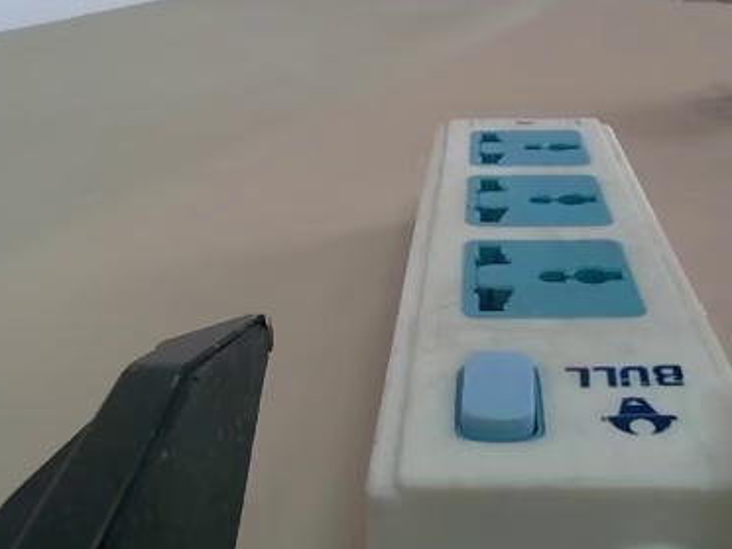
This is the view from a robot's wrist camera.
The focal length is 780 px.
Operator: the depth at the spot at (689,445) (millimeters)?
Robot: 98 mm
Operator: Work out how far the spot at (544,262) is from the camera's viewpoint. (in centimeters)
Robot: 14.8 cm
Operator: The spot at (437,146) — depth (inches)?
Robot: 8.6 in
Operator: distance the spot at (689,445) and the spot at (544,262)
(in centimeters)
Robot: 5.7 cm
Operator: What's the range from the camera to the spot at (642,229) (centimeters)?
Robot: 15.9 cm
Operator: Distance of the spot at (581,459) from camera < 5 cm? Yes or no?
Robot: no
